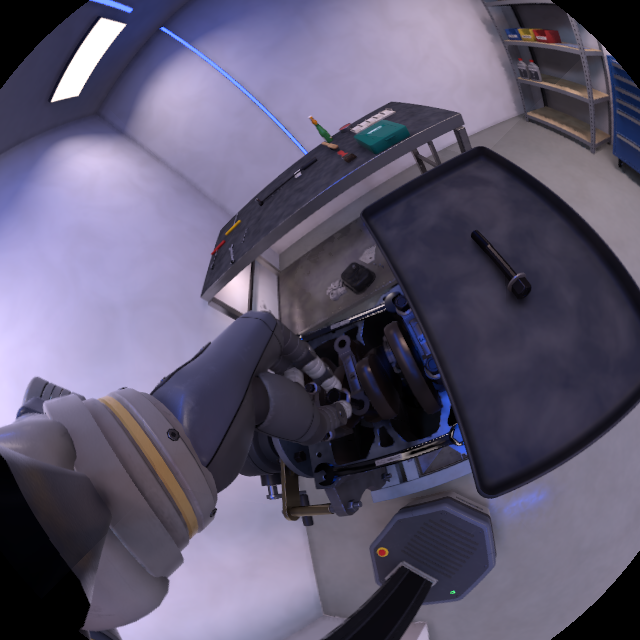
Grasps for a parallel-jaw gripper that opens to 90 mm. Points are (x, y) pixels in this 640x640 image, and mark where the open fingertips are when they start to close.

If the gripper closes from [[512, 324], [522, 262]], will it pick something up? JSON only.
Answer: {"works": false, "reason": "blocked"}

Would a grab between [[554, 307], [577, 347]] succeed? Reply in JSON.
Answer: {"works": false, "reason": "misses"}

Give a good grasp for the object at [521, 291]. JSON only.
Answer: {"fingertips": [[507, 273], [532, 309]]}

